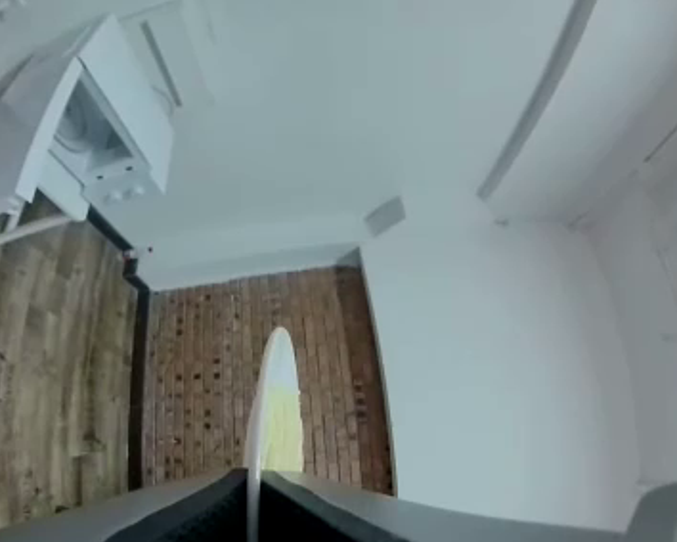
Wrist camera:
In this photo, does the surface at <431, 202> lie less than 3 meters from the point the shot was taken from? Yep
How much distance separates the camera from the surface at <58, 167> (m)? It's 0.54 meters away.
Which sits further from the lens, the surface at <450, 485> or the surface at <498, 186>? It would be the surface at <498, 186>.
Along the viewing direction, how far away is the surface at <404, 362> (m)? The camera is 1.38 meters from the surface at <404, 362>.
